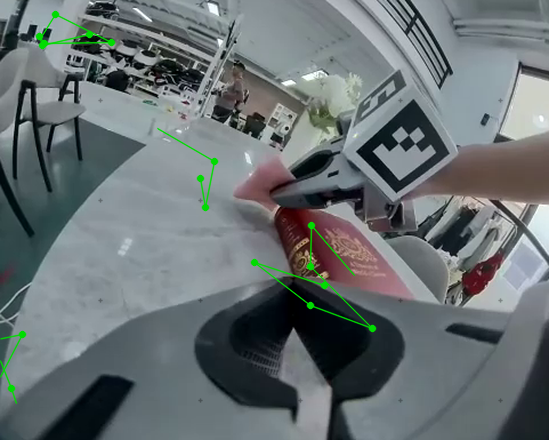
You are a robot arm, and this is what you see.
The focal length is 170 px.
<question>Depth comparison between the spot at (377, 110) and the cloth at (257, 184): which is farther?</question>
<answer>the cloth at (257, 184)</answer>
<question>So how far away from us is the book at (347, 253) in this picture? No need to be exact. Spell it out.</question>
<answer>two hundred eleven millimetres</answer>
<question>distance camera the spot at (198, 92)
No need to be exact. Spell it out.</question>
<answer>one thousand four hundred forty-seven millimetres</answer>
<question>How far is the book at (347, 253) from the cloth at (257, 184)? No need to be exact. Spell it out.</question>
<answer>one hundred forty-six millimetres</answer>
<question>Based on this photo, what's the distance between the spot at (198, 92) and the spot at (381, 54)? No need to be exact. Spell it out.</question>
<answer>two thousand two hundred eighty-five millimetres</answer>
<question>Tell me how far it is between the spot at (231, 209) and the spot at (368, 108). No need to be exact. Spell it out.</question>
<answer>two hundred nine millimetres</answer>
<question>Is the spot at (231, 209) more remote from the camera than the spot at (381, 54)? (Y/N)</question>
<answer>N</answer>
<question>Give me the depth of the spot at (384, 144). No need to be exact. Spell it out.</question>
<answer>ninety-five millimetres</answer>
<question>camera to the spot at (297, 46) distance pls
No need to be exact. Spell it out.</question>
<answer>two thousand five hundred thirty-nine millimetres</answer>
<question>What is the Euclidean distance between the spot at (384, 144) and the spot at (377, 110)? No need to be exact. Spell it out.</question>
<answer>twenty-six millimetres</answer>
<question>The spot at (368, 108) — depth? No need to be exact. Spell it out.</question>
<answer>one hundred nine millimetres</answer>
